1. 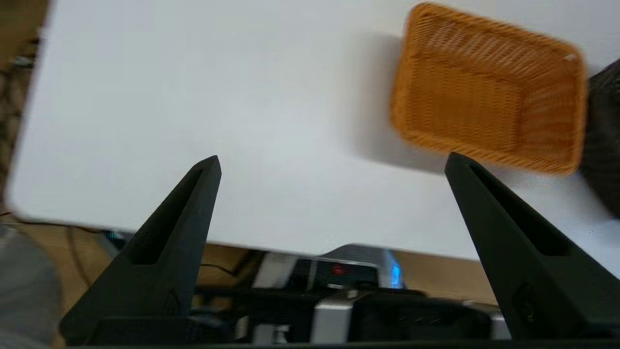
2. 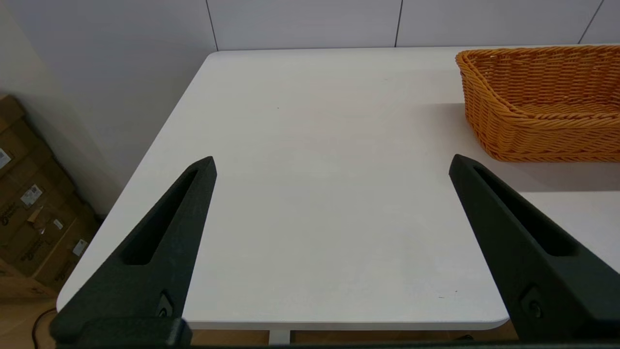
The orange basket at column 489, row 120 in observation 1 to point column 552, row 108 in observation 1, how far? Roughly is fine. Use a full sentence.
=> In the real scene, the orange basket at column 489, row 120 in observation 1 and point column 552, row 108 in observation 1 are separated by 9 cm, point to point.
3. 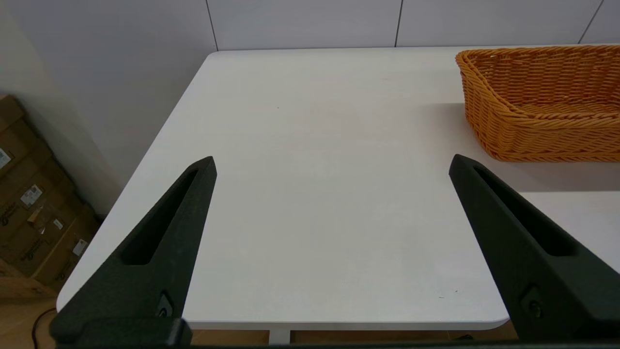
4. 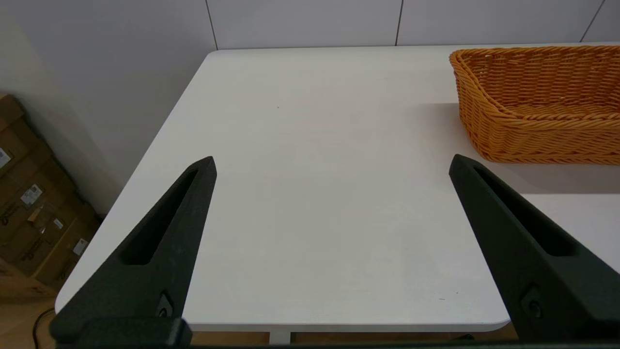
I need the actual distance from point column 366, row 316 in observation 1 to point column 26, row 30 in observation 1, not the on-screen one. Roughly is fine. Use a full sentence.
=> Point column 366, row 316 in observation 1 and point column 26, row 30 in observation 1 are 141 cm apart.
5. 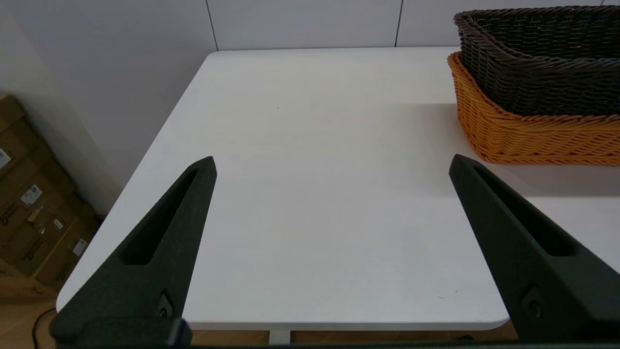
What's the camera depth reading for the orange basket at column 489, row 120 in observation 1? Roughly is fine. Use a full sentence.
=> The camera's distance to the orange basket at column 489, row 120 in observation 1 comes out to 52 cm.
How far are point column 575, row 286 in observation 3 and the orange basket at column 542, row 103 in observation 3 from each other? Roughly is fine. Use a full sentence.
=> As the crow flies, point column 575, row 286 in observation 3 to the orange basket at column 542, row 103 in observation 3 is 55 cm.
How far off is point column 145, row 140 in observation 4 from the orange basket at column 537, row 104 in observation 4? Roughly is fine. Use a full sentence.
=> The direct distance between the orange basket at column 537, row 104 in observation 4 and point column 145, row 140 in observation 4 works out to 92 cm.
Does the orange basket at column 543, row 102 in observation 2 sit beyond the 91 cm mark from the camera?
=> No.
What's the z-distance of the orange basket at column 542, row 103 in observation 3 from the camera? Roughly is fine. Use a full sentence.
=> The orange basket at column 542, row 103 in observation 3 lies at roughly 50 cm from the camera.
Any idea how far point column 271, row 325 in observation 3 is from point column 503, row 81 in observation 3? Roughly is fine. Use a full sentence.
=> The direct distance between point column 271, row 325 in observation 3 and point column 503, row 81 in observation 3 works out to 48 cm.
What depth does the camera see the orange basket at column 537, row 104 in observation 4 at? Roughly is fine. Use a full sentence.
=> Seen from the camera, the orange basket at column 537, row 104 in observation 4 lies at a depth of 50 cm.
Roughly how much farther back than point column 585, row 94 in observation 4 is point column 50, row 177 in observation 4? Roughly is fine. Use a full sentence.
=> The extra depth of point column 50, row 177 in observation 4 over point column 585, row 94 in observation 4 is 54 cm.
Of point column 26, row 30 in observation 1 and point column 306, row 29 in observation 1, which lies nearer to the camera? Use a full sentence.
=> Looking at point column 26, row 30 in observation 1 and point column 306, row 29 in observation 1, what sits nearer the lens is point column 306, row 29 in observation 1.
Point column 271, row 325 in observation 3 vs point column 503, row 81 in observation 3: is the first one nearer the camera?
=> Yes.
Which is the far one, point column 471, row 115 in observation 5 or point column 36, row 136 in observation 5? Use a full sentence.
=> From the camera's viewpoint, the farther of point column 471, row 115 in observation 5 and point column 36, row 136 in observation 5 is point column 36, row 136 in observation 5.
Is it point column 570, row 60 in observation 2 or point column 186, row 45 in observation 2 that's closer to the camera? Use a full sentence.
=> Comparing how far point column 570, row 60 in observation 2 and point column 186, row 45 in observation 2 are from the camera, the nearer is point column 570, row 60 in observation 2.
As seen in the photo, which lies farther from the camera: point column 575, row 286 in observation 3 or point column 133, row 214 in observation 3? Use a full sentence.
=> Of the two, point column 575, row 286 in observation 3 and point column 133, row 214 in observation 3, the farther is point column 133, row 214 in observation 3.
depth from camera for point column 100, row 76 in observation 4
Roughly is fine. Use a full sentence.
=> From where the picture was taken, point column 100, row 76 in observation 4 is about 73 cm away.
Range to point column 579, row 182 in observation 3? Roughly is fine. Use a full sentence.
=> Point column 579, row 182 in observation 3 appears at a camera distance of 39 cm.
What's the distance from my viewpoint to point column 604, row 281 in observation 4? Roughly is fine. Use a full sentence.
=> Point column 604, row 281 in observation 4 sits 7 cm from the camera.
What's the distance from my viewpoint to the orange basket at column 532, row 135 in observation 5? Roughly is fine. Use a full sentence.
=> The z-distance from the camera to the orange basket at column 532, row 135 in observation 5 is 37 cm.
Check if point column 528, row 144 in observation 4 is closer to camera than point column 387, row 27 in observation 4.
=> Yes.
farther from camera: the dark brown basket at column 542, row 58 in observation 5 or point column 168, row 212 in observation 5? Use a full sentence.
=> Comparing point column 168, row 212 in observation 5 and the dark brown basket at column 542, row 58 in observation 5, the more distant object is the dark brown basket at column 542, row 58 in observation 5.
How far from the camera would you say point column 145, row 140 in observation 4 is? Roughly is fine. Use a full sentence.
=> Point column 145, row 140 in observation 4 sits 88 cm from the camera.
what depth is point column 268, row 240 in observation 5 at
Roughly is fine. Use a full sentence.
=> Seen from the camera, point column 268, row 240 in observation 5 lies at a depth of 33 cm.
